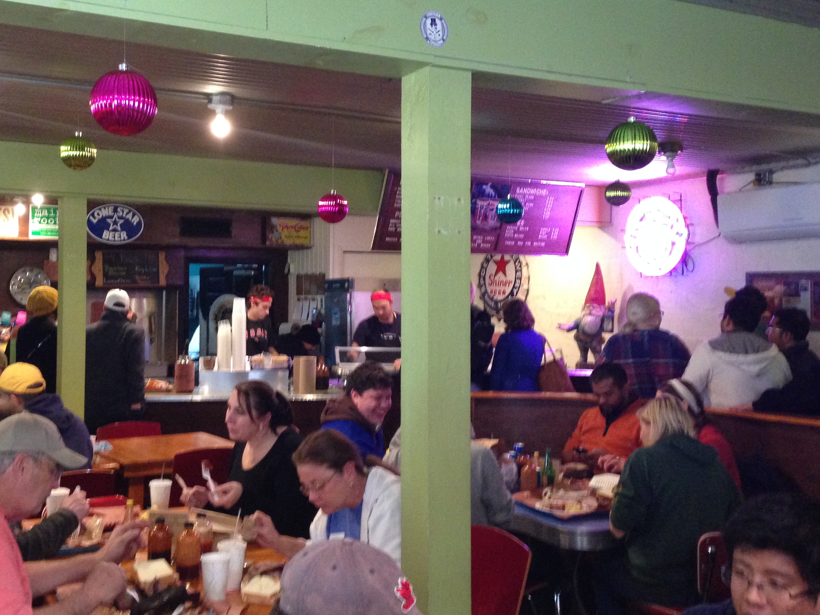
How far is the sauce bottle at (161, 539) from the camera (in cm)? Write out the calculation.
Opposite edges: (160, 516), (158, 558)
True size ≈ 13.4 cm
Size in pixels = √((160 - 158)² + (558 - 516)²) = 42 px
Focal length ≈ 1050 px
Distance from the camera = focal length · true size / size in pixels = 1050 · 13.4 / 42 = 335.0 cm
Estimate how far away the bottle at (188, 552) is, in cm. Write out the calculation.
Opposite edges: (188, 523), (188, 581)
True size ≈ 18.7 cm
Size in pixels = 581 - 523 = 58 px
Distance from the camera = focal length · true size / size in pixels = 1050 · 18.7 / 58 = 338.5 cm
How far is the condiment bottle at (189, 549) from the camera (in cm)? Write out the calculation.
Opposite edges: (188, 523), (188, 581)
True size ≈ 18.7 cm
Size in pixels = 581 - 523 = 58 px
Distance from the camera = focal length · true size / size in pixels = 1050 · 18.7 / 58 = 338.5 cm
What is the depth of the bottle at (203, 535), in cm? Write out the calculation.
Opposite edges: (198, 513), (208, 552)
True size ≈ 13.8 cm
Size in pixels = √((208 - 198)² + (552 - 513)²) = 40 px
Distance from the camera = focal length · true size / size in pixels = 1050 · 13.8 / 40 = 362.2 cm
